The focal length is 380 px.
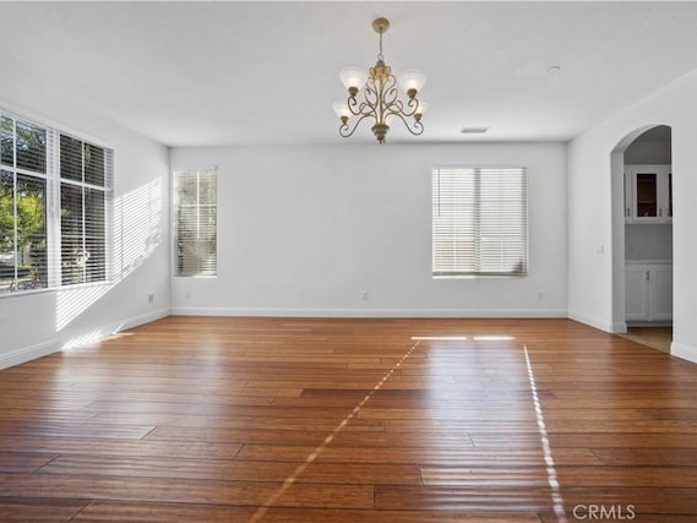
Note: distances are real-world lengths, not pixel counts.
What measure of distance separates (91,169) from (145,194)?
0.96 meters

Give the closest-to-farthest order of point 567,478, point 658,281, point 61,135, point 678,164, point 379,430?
point 567,478, point 379,430, point 678,164, point 61,135, point 658,281

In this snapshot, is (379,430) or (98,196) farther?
(98,196)

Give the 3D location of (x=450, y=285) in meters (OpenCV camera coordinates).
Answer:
(1.62, 0.39, 5.89)

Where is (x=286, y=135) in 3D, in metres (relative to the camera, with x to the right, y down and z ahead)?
(-0.90, -1.84, 5.51)

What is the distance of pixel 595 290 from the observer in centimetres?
500

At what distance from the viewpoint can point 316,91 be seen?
3944 millimetres

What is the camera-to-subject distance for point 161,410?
8.08ft

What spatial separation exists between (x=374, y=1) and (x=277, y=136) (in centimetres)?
331

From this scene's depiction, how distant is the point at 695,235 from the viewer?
10.9 feet

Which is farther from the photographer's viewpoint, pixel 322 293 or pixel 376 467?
pixel 322 293

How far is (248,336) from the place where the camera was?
4701mm

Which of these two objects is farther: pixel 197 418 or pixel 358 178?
pixel 358 178

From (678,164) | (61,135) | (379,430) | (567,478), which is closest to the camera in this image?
(567,478)

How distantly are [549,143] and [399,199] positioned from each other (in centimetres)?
247

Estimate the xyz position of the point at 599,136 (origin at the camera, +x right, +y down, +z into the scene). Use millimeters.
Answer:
(3335, -1659, 4843)

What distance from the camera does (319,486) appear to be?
1627 mm

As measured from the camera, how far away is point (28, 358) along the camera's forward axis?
374cm

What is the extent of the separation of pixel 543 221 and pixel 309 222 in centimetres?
369

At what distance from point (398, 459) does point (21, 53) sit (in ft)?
14.0

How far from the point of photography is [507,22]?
2.70 m

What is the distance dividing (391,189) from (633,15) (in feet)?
12.1

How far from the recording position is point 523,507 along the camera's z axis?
1.46 meters
